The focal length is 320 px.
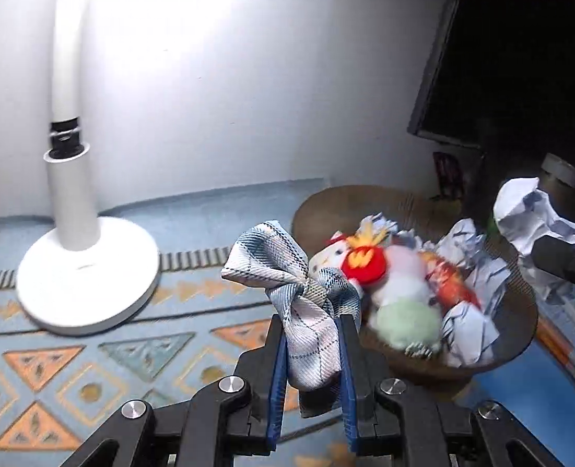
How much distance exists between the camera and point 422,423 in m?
0.061

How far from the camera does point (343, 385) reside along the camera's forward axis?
0.283 feet

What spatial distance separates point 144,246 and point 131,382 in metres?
0.143

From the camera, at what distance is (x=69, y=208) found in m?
0.252

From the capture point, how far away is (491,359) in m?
0.194

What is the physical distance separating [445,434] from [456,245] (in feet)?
0.885

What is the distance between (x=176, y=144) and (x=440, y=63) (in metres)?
0.306

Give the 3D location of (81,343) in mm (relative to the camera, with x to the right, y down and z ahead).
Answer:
(-174, 89, 216)

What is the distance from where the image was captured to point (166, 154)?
1.134 ft

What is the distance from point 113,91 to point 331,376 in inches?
13.08

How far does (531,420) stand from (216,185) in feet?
1.483

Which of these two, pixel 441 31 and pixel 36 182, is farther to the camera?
pixel 36 182

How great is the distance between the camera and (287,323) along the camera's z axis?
0.351ft

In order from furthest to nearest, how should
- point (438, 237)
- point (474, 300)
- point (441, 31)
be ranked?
point (438, 237), point (441, 31), point (474, 300)

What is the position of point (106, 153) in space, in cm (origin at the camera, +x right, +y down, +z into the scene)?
(-20.5, -9.0, 31.3)

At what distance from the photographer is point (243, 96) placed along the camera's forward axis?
1.118 feet

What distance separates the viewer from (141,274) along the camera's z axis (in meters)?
0.274

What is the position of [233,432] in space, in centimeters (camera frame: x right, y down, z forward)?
(-1.4, 4.8, 6.6)

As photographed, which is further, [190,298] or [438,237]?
[438,237]

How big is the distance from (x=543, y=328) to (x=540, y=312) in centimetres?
2.6

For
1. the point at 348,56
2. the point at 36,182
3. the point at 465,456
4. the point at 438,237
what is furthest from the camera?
the point at 438,237

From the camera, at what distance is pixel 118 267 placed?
274 millimetres

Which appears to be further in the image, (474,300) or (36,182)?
(36,182)
